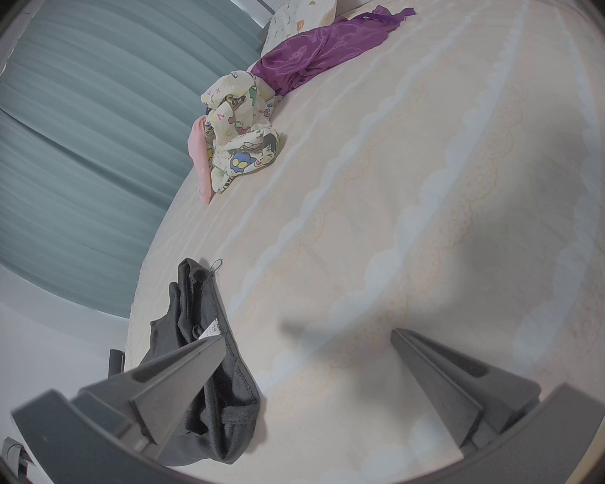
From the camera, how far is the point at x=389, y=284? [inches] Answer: 3 inches.
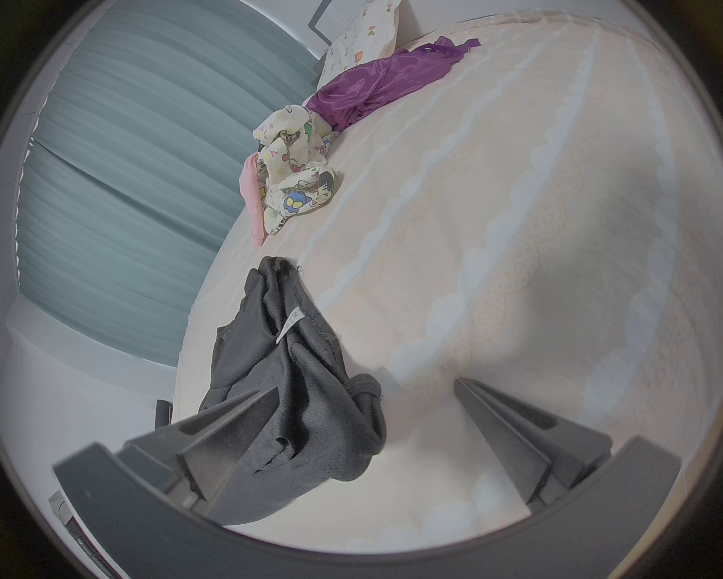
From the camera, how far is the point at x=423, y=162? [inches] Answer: 5 inches.
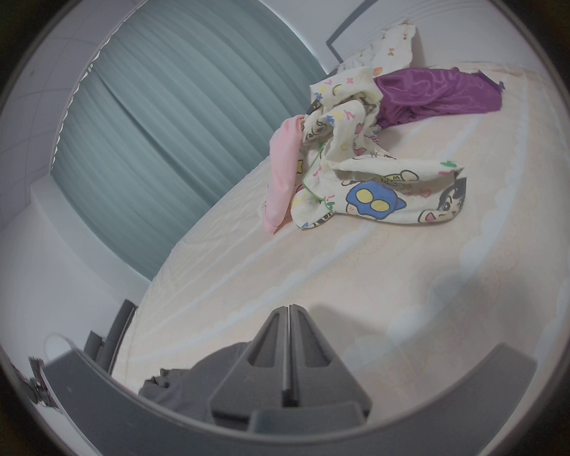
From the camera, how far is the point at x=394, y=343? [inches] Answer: 2 inches.
